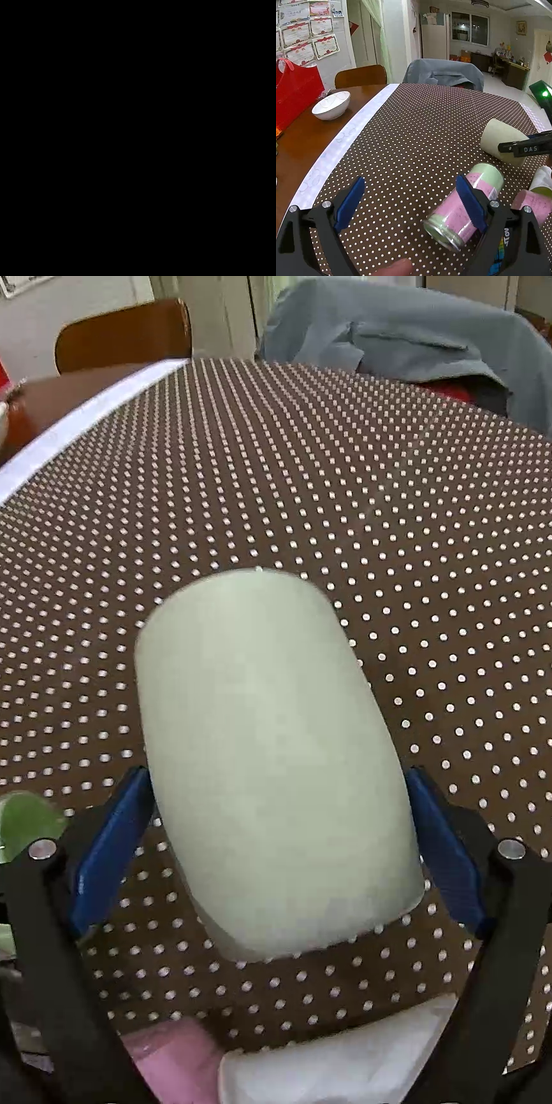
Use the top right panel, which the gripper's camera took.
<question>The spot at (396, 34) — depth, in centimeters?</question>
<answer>Roughly 158.9 cm from the viewpoint.</answer>
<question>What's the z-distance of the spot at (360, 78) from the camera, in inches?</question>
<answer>I'd estimate 29.8 in.</answer>
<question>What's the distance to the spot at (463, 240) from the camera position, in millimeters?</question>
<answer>Maybe 109 mm.</answer>
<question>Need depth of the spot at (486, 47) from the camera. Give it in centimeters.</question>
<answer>The spot at (486, 47) sits about 327.7 cm away.</answer>
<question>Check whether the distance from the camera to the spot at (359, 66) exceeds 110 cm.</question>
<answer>yes</answer>
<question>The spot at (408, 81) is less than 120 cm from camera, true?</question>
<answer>yes</answer>
